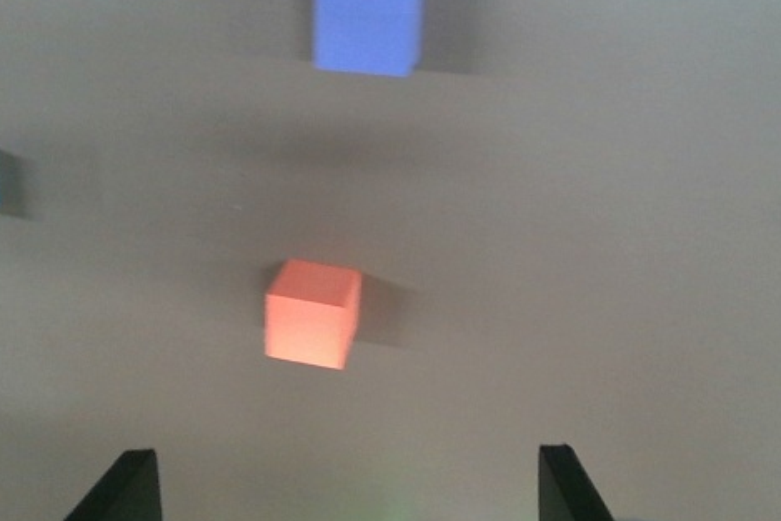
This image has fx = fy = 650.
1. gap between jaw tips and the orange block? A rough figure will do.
34 centimetres
